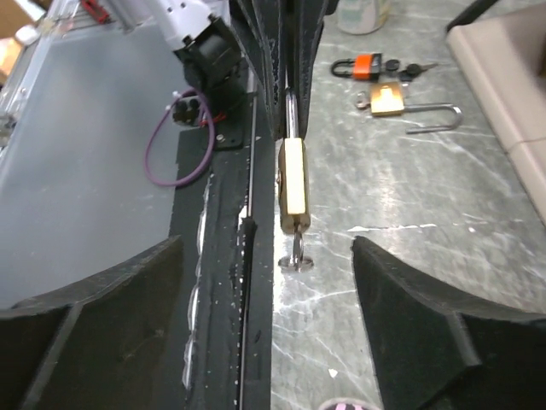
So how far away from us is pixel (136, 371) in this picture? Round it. 10 centimeters
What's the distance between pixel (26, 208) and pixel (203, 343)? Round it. 42 centimeters
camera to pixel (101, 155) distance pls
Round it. 60 centimeters
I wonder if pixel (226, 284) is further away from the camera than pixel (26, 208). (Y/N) N
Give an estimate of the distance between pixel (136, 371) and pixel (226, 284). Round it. 36 centimeters
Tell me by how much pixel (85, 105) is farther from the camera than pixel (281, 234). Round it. 20 centimeters
